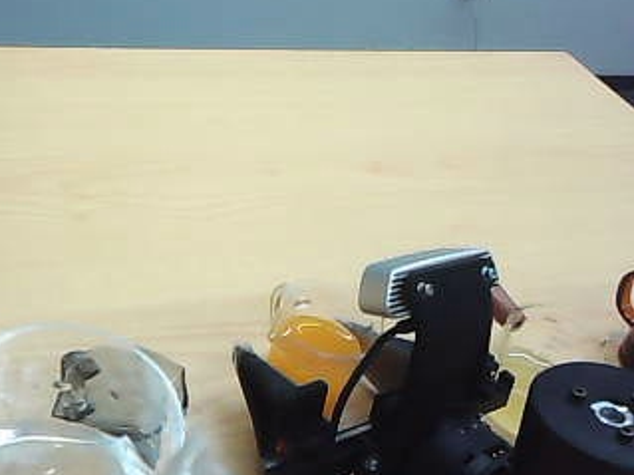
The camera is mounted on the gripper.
is the spot at column 140, row 154 more distant from the lens than the spot at column 585, row 136
No

Check the photo: how much farther is the spot at column 173, row 150 than the spot at column 122, row 295?
134 mm behind.

Say which is more distant from the camera: the spot at column 501, row 311 or the spot at column 277, row 460.
The farther one is the spot at column 501, row 311.

I want to know how far the spot at column 623, row 426 is from the camera.
It's 360 mm away.

Straight-line distance, the spot at column 501, row 311 to the spot at column 623, row 426?
It's about 216 mm.

What is the distance between the spot at column 140, row 154 and the spot at column 122, row 295, measured point to point?
It's about 156 mm.

